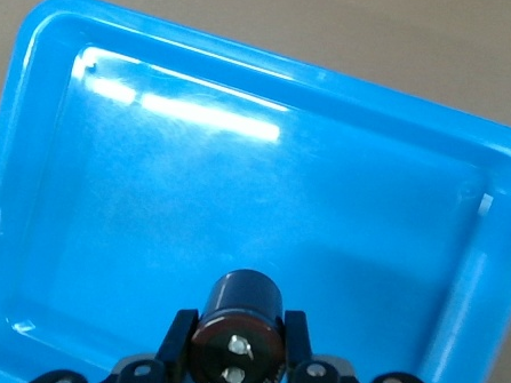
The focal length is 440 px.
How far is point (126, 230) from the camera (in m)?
0.303
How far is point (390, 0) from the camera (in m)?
0.271
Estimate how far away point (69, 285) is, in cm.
31.2
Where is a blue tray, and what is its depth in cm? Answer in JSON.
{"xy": [166, 156], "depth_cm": 29.5}
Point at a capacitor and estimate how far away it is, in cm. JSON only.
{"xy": [237, 344], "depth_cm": 13.2}
